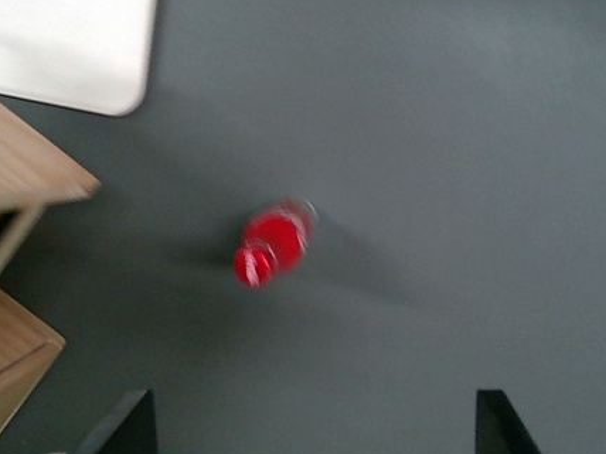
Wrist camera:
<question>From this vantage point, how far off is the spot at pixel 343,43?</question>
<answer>Approximately 548 mm.</answer>
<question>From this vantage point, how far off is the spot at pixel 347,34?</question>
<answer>Approximately 546 mm.</answer>
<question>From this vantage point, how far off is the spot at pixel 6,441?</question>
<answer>Approximately 689 mm.</answer>
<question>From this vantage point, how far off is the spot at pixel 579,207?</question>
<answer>Approximately 550 mm.</answer>
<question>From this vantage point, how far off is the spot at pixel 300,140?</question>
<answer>Approximately 573 mm.</answer>
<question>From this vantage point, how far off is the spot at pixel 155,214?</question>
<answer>Approximately 609 mm.</answer>
